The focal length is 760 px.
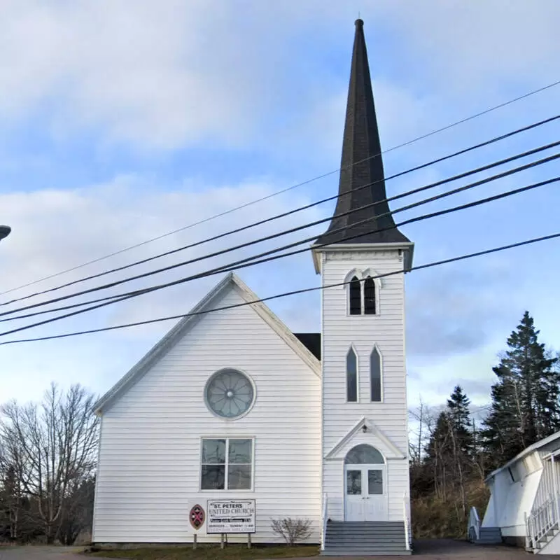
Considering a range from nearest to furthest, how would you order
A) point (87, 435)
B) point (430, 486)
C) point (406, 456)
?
point (406, 456)
point (87, 435)
point (430, 486)

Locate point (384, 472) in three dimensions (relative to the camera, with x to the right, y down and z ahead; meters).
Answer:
(3.27, 6.03, 23.69)

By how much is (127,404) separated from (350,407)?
24.4 feet

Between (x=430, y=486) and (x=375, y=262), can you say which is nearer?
(x=375, y=262)

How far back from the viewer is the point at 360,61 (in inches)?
1187

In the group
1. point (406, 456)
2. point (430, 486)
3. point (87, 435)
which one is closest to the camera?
point (406, 456)

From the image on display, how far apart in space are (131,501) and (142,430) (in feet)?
7.41

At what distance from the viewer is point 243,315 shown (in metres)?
26.1

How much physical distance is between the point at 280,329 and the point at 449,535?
66.7 feet

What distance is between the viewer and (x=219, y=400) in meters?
25.5

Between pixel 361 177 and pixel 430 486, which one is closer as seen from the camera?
pixel 361 177

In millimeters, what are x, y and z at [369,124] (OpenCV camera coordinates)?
(3413, -5882, 28750)

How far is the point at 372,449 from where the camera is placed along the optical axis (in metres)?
24.0

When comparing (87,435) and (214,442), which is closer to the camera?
(214,442)

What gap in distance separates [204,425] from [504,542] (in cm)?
1101

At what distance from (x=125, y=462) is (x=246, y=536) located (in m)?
4.60

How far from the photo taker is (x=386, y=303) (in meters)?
25.3

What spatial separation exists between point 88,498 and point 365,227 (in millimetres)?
24165

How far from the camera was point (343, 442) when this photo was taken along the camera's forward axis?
78.3 feet

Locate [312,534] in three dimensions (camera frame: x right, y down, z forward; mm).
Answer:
(1017, 7954, 23688)

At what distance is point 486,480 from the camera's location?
30922 millimetres

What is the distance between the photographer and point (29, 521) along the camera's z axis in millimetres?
36031

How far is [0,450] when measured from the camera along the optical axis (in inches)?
1542
